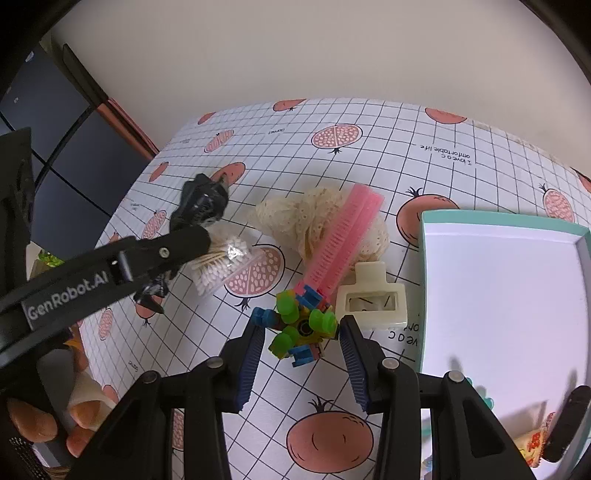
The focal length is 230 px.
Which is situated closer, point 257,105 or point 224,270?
point 224,270

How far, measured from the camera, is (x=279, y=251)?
228 millimetres

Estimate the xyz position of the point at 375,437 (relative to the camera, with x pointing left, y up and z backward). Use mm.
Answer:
(-59, -135, -127)

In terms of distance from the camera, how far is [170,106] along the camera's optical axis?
2.199ft

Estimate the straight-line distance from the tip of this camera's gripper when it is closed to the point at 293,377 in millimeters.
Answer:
73

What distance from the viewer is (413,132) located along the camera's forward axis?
239 millimetres

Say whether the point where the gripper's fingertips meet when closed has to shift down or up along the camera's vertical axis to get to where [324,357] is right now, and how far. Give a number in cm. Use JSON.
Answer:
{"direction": "down", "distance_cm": 4.1}

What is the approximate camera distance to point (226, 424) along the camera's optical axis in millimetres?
167

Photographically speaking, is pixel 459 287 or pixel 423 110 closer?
pixel 459 287

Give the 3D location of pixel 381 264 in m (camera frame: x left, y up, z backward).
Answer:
(-0.059, -0.002, -0.155)

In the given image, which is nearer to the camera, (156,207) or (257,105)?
(156,207)

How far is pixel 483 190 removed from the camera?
6.89 inches

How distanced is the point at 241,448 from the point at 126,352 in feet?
0.762

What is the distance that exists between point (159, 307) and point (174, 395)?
9.6 cm

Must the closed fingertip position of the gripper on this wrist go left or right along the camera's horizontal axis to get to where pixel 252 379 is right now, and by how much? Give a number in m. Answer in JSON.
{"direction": "left", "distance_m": 0.020}

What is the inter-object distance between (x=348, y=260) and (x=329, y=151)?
18.2 centimetres

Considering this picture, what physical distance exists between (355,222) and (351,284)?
4.8 cm

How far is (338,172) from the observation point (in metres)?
0.248

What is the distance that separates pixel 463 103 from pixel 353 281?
0.357 m

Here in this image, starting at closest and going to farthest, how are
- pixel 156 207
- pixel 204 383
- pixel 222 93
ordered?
pixel 204 383 → pixel 156 207 → pixel 222 93

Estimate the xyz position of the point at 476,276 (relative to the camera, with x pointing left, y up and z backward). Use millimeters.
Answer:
(-149, -13, -148)

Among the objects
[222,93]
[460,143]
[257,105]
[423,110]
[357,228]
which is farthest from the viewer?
[222,93]

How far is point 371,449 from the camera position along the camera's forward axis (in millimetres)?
123

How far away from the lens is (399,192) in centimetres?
20.9

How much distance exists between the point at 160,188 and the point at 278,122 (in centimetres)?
28.2

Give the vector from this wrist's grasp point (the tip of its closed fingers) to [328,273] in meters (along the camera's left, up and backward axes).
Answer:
(-0.020, 0.028, -0.029)

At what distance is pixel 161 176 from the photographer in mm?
438
